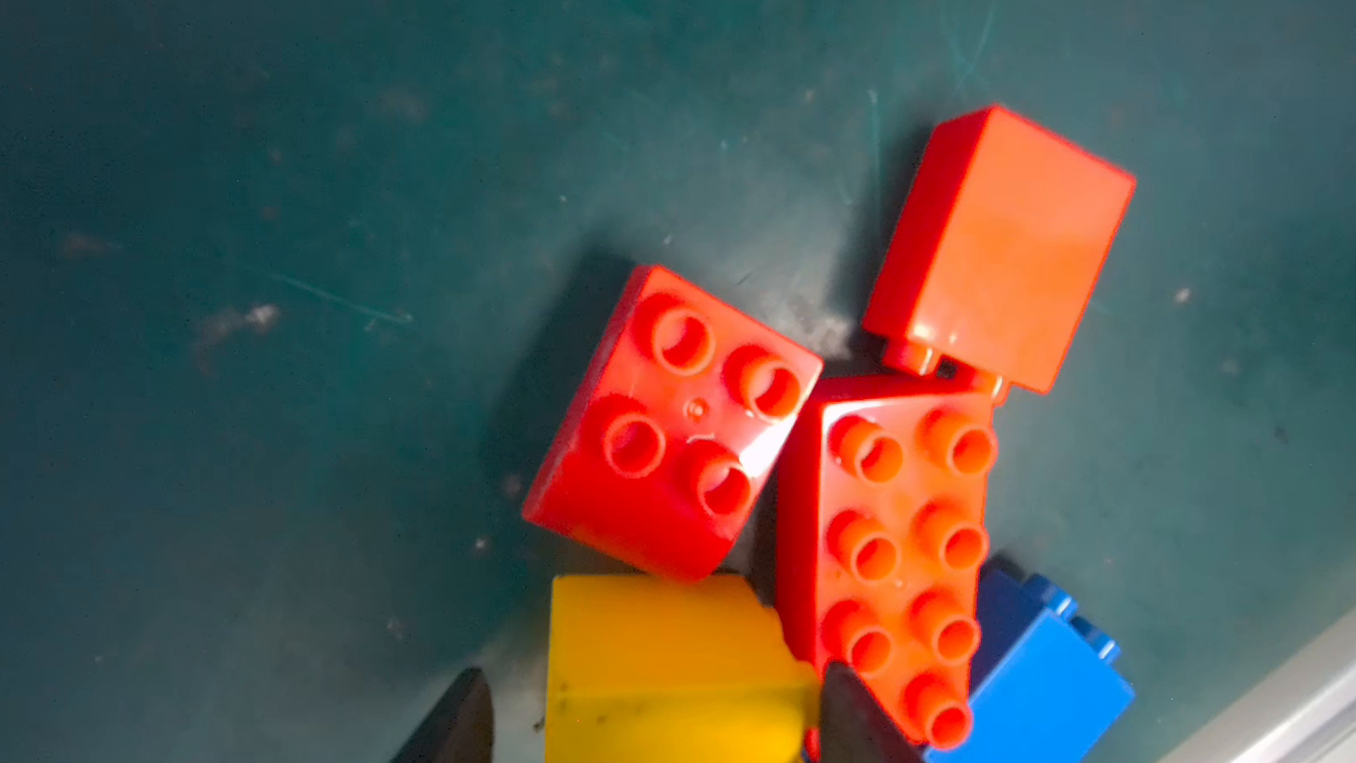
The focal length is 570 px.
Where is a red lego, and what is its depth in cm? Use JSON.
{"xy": [682, 412], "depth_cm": 9.0}
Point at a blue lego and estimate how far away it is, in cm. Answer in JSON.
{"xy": [1051, 693], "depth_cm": 11.7}
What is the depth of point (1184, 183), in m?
0.120
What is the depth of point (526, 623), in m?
0.112
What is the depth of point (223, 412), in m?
0.096
